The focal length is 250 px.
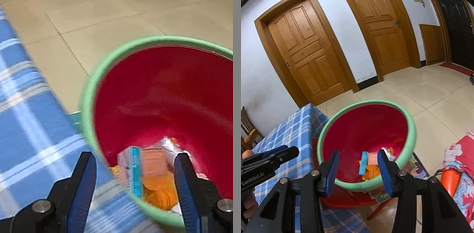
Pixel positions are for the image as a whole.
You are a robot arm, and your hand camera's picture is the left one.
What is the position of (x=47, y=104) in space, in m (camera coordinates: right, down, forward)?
(-0.062, -0.010, 0.214)

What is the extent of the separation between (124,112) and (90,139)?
154 mm

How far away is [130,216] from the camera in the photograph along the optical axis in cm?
16.2

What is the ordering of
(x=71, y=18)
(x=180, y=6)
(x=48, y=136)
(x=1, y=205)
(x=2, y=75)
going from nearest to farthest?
(x=1, y=205), (x=48, y=136), (x=2, y=75), (x=71, y=18), (x=180, y=6)

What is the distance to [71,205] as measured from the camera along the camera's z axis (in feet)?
0.278

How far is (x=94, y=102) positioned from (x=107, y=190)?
0.355 ft

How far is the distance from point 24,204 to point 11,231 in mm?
101

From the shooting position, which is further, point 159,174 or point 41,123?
point 159,174

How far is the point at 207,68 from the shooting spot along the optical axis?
1.102ft

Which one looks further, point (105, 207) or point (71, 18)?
point (71, 18)

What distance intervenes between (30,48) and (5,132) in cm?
105.2

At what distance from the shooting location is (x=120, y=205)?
0.547ft

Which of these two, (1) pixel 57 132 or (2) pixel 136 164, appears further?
(2) pixel 136 164

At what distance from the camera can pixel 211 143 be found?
43.7 centimetres

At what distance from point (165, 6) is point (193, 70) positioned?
132.1 centimetres

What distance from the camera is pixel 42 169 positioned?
0.585 feet

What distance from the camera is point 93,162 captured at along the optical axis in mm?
123

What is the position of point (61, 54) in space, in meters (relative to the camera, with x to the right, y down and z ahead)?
(-0.262, -0.284, 1.118)

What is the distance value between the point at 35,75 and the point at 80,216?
176 millimetres

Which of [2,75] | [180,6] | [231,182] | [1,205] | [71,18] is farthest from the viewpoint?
[180,6]

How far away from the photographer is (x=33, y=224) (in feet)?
0.237

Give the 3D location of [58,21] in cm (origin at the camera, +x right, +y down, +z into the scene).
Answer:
(-32.8, -51.8, 128.0)

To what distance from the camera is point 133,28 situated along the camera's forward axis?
4.213 ft
